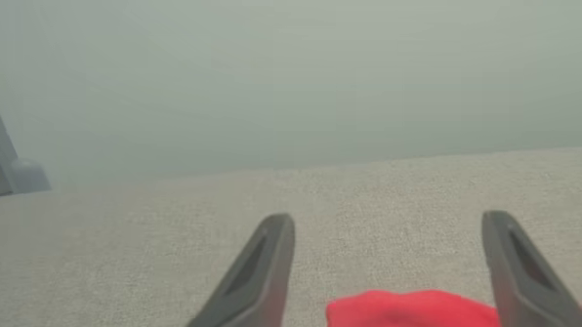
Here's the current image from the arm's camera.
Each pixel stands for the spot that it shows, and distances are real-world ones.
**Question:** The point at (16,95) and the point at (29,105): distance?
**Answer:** 19 mm or so.

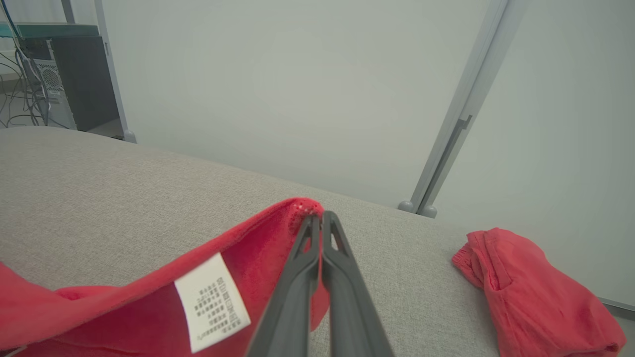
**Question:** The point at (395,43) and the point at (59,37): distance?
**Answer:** 1559 mm or so.

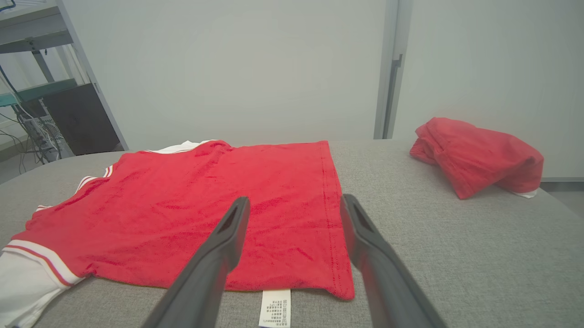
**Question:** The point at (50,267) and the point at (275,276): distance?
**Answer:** 234 mm or so.

